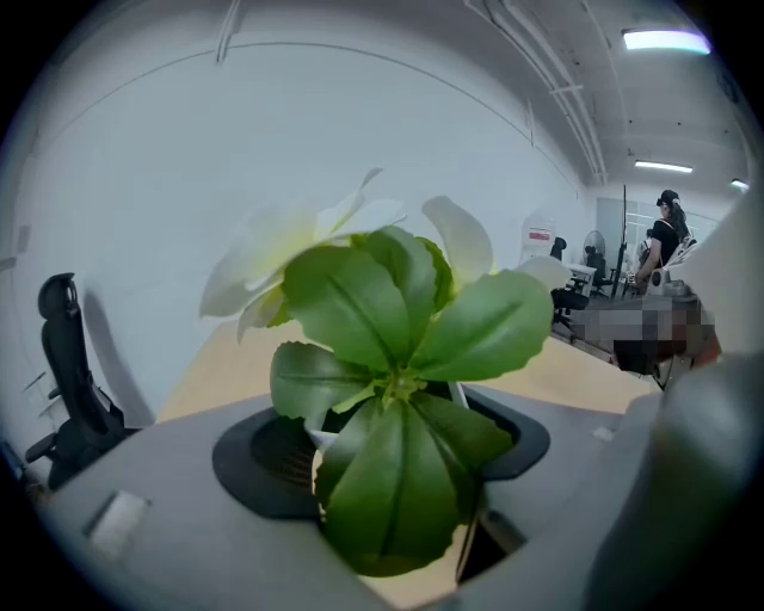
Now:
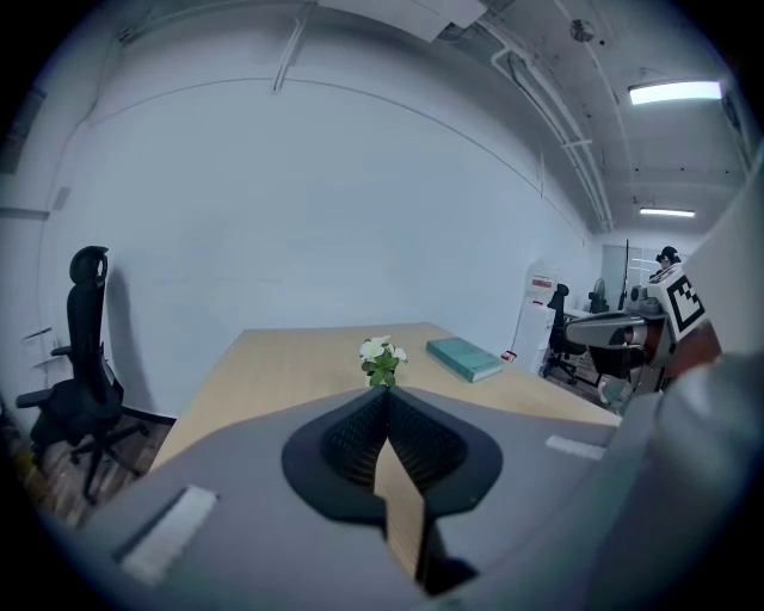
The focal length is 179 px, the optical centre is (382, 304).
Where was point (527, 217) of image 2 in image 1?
[518, 167]
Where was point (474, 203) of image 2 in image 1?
[460, 151]
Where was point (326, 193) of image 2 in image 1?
[286, 157]
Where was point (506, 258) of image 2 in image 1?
[500, 211]
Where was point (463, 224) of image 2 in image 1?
[450, 175]
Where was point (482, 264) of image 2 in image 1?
[476, 218]
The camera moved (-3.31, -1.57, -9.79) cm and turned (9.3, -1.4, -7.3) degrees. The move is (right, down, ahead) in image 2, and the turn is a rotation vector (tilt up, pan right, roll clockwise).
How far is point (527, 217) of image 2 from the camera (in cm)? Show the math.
In image 1: (518, 167)
Lens distortion: too large to triangulate
Estimated depth ≈ 134.6 cm
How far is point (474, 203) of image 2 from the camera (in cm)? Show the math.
In image 1: (460, 151)
Lens distortion: too large to triangulate
Estimated depth ≈ 106.9 cm
